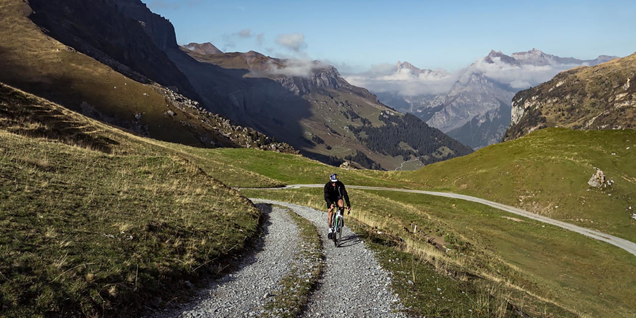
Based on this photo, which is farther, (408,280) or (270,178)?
(270,178)

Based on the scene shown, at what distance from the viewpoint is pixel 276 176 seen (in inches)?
2589

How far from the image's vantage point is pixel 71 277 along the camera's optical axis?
913 cm

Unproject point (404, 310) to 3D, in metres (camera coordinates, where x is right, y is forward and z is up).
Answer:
(2.65, 10.90, -4.62)

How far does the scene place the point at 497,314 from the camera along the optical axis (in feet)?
37.1

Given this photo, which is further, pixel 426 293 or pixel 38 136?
pixel 38 136

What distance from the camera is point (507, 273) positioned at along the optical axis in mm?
27453

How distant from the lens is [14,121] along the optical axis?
29797 mm

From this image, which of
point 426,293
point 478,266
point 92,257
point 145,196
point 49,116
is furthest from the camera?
point 49,116

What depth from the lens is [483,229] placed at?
4359 cm

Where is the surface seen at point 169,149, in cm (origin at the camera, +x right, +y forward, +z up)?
(-2457, 5916, 157)

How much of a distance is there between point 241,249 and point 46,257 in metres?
8.07

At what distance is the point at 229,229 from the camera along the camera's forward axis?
18.5 metres

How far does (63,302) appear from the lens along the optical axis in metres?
8.28

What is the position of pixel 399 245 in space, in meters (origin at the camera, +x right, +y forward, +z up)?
(4.80, 21.00, -5.11)

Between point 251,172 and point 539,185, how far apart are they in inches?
1786

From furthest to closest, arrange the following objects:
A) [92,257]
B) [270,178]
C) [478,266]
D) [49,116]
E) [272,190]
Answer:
[270,178]
[272,190]
[49,116]
[478,266]
[92,257]

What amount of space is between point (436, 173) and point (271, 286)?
69.5 metres

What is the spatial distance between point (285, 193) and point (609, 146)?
183 feet

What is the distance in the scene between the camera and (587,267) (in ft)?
109

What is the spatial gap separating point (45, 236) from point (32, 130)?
85.3 feet

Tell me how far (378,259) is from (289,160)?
64.4 m

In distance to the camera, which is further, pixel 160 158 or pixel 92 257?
pixel 160 158
